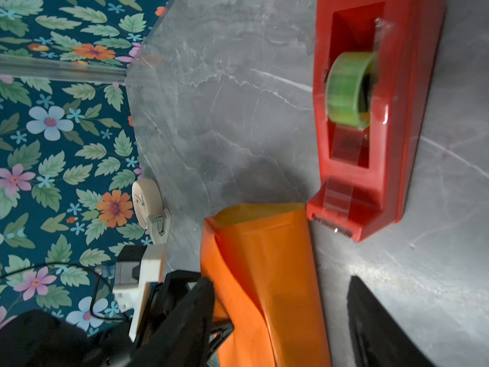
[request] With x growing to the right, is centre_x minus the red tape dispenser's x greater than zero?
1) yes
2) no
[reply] 2
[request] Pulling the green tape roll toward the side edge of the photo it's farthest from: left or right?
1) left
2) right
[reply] 1
